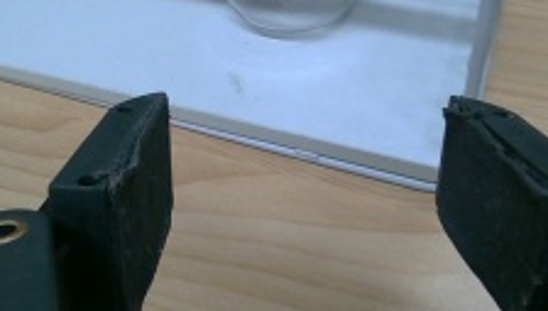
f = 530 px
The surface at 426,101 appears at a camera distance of 0.217 m.
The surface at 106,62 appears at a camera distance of 0.260 m.
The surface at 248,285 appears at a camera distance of 0.192 m.
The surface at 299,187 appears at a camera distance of 0.217 m.
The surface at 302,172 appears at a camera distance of 0.222 m.
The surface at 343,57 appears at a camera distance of 0.239 m.
